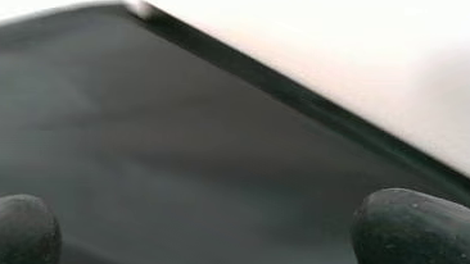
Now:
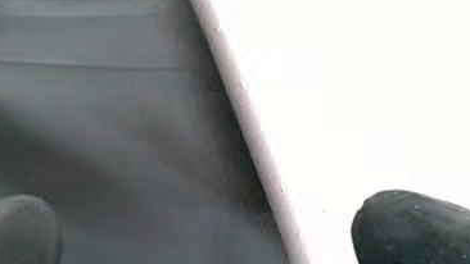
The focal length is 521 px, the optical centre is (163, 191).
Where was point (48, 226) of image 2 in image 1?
on the gripper
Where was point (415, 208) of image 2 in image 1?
on the gripper
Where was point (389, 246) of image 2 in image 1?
on the gripper
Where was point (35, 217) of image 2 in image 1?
on the gripper
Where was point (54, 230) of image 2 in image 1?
on the gripper
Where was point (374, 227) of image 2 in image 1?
on the gripper
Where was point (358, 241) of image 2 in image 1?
on the gripper
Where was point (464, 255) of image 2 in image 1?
on the gripper
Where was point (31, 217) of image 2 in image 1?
on the gripper
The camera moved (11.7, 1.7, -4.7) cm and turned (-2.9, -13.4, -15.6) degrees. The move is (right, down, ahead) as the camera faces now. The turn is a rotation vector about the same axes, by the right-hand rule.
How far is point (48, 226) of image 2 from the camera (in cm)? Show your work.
Same point in image 1: it moves with the camera, so can't triangulate
Depth by eye ≈ 9.3 cm
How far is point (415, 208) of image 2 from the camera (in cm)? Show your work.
Same point in image 1: it moves with the camera, so can't triangulate
Depth by eye ≈ 8.7 cm
